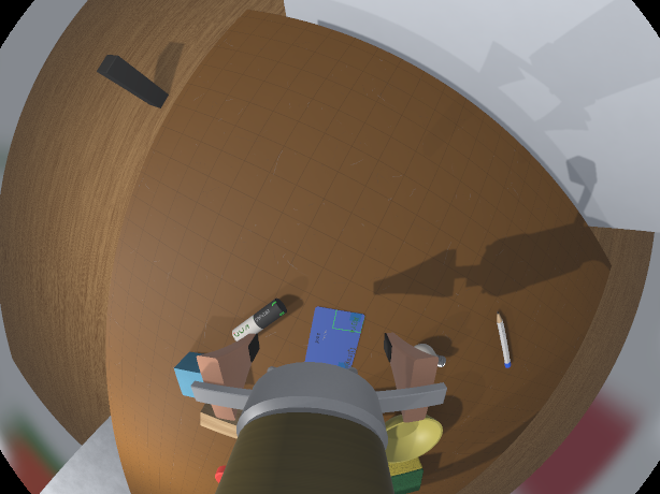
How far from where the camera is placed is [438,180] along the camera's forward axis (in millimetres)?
238

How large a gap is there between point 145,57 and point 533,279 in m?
2.162

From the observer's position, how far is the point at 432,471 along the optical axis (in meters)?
0.293

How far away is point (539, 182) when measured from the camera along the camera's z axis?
0.788 feet

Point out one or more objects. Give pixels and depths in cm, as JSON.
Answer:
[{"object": "pencil", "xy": [503, 340], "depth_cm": 25.3}, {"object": "block", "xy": [218, 423], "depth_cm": 22.5}, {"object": "bowl", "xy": [411, 438], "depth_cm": 26.6}, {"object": "sponge", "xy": [406, 476], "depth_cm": 24.9}, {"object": "battery", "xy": [260, 319], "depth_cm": 23.0}, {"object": "card", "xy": [334, 336], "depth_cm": 25.2}]

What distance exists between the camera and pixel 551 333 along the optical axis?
0.878ft

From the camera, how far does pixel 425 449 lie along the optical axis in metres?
0.244

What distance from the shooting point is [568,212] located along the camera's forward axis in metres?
0.246

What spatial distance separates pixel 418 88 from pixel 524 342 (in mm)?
383

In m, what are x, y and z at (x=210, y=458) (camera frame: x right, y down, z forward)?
(-0.215, 0.374, 0.276)

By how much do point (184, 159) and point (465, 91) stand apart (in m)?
0.444

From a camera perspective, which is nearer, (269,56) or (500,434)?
(269,56)

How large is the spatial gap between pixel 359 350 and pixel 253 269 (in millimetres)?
148

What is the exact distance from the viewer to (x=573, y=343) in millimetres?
275

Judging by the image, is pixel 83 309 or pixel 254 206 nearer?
pixel 254 206

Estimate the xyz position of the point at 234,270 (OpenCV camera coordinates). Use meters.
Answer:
(-0.101, 0.024, 0.242)

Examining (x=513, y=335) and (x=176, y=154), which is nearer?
(x=176, y=154)

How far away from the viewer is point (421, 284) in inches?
9.80
